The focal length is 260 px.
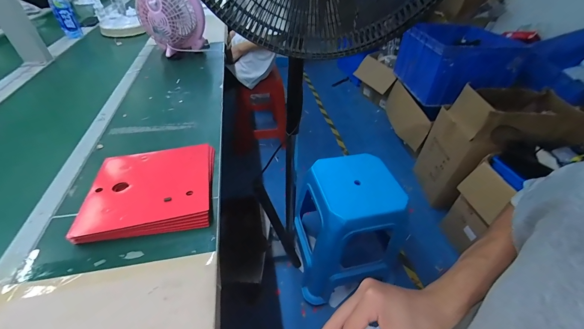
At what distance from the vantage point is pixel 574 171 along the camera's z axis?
20.2 centimetres

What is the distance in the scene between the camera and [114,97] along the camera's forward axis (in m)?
0.81

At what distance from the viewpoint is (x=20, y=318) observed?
0.35 metres

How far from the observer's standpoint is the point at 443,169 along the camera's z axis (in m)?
1.31

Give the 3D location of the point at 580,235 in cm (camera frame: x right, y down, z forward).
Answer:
(18.2, 4.5, 16.5)

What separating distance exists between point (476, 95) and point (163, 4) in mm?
1286

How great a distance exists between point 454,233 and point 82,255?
4.545 ft

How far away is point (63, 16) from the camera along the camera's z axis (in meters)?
1.16

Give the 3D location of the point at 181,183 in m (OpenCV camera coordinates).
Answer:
(-0.215, 0.038, 0.509)

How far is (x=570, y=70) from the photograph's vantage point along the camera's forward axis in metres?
1.19

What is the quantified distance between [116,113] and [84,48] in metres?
0.72

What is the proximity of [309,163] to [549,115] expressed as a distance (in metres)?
1.11

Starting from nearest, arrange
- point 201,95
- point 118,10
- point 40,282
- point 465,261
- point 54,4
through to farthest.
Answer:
point 465,261 → point 40,282 → point 201,95 → point 54,4 → point 118,10

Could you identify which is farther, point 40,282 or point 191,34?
point 191,34

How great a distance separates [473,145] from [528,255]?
1.10 metres

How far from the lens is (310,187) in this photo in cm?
97.6

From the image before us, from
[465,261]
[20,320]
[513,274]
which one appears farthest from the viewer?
[20,320]

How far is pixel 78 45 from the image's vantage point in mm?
1170

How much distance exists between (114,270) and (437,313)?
447mm

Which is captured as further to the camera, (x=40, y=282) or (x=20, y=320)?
(x=40, y=282)

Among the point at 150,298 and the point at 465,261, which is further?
the point at 150,298

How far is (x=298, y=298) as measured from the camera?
1079 mm

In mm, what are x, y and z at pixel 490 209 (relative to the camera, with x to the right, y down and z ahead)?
(750, 170, 987)
